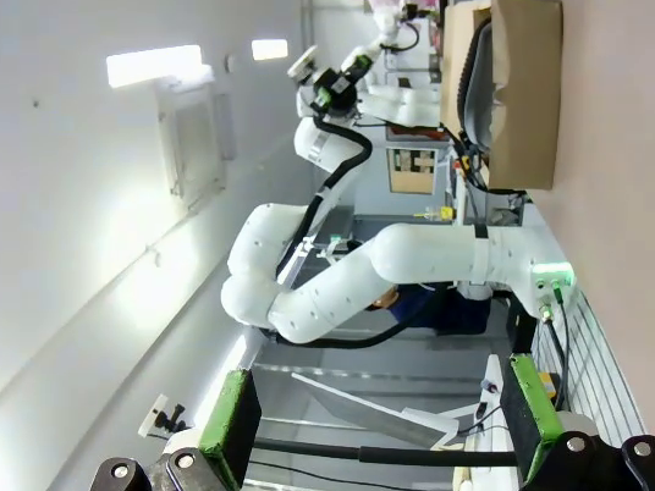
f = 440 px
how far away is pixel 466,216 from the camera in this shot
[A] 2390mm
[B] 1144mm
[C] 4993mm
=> A
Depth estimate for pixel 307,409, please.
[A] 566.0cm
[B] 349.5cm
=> B
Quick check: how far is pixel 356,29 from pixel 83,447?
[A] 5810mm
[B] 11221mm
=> A
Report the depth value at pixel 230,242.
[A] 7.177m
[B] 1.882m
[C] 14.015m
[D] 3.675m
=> D
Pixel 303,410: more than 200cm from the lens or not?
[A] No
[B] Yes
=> B
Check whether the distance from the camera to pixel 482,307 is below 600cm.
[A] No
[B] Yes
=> B
